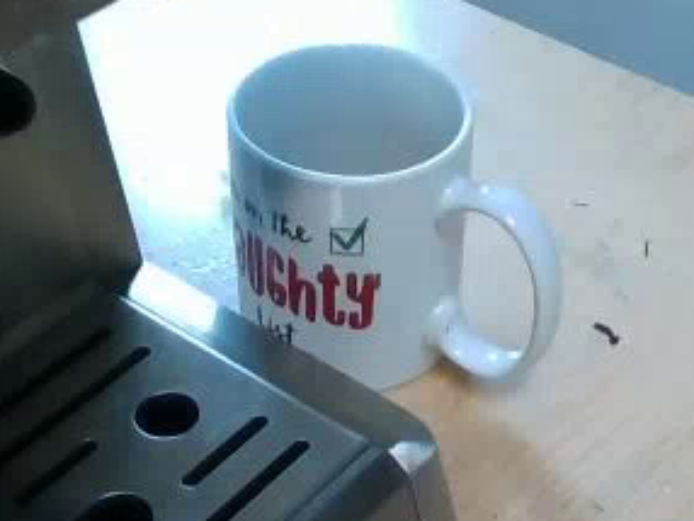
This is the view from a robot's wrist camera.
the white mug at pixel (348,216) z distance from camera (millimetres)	465
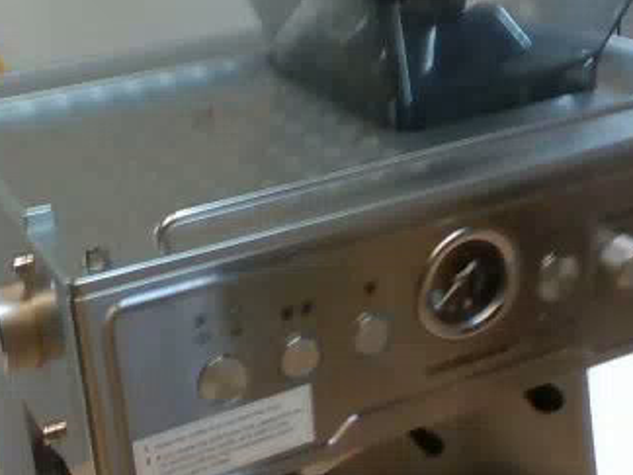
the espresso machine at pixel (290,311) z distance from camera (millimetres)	419
